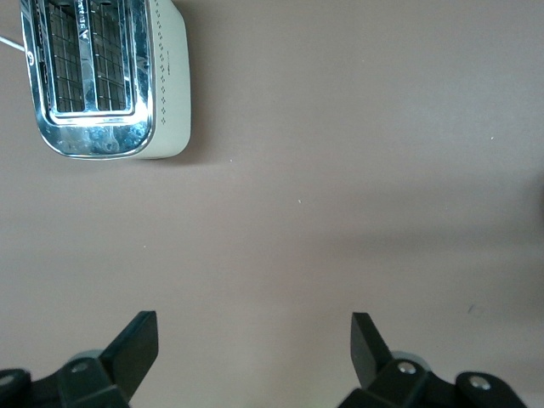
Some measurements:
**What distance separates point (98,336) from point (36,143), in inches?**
About 15.0in.

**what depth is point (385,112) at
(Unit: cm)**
About 55.6cm.

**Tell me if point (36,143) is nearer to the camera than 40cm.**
No.

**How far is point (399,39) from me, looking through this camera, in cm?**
About 53.9cm.

